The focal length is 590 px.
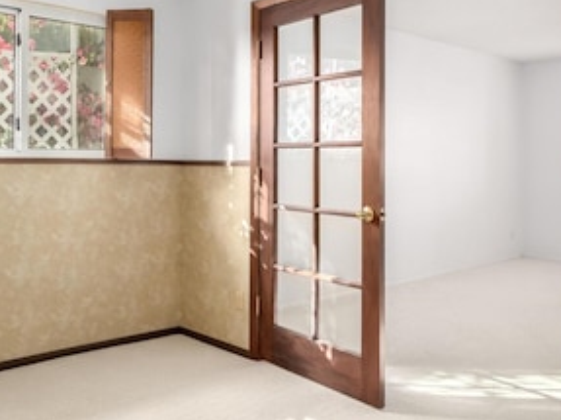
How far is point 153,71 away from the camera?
384 cm

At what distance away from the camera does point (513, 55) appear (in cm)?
771

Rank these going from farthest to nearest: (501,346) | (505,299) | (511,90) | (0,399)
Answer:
(511,90) > (505,299) > (501,346) > (0,399)

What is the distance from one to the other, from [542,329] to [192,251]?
8.58ft

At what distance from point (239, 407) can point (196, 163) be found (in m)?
1.67

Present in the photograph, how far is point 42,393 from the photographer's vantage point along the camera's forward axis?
2.93m

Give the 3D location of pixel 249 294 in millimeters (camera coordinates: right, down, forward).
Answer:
(-221, 515, 3744)

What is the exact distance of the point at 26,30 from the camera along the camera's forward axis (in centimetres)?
322

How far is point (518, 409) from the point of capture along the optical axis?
327 centimetres

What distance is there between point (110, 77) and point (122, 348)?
1.77m

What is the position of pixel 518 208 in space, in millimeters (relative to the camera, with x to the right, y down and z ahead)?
(2890, -69, 8313)

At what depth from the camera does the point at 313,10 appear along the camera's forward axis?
3296 mm

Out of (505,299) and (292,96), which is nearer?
(292,96)

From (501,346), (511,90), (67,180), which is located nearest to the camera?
(67,180)

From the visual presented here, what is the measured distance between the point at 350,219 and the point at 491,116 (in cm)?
508

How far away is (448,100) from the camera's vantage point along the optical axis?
6975 mm

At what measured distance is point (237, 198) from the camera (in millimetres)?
3780

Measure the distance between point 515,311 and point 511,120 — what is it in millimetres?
3462

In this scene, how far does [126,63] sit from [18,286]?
157 cm

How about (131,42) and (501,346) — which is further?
(501,346)

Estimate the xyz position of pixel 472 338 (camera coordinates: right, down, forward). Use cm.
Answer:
(124, 86, 451)

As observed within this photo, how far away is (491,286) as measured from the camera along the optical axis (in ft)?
21.0
